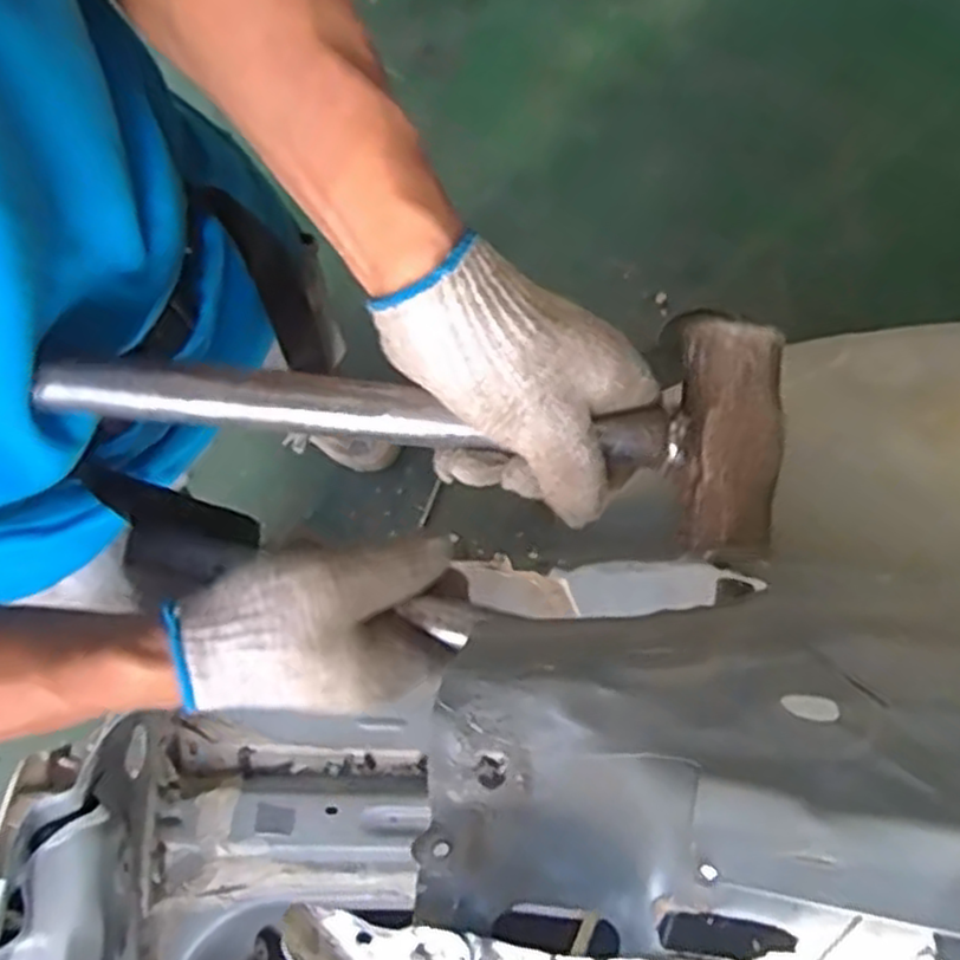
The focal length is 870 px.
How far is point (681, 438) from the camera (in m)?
0.36
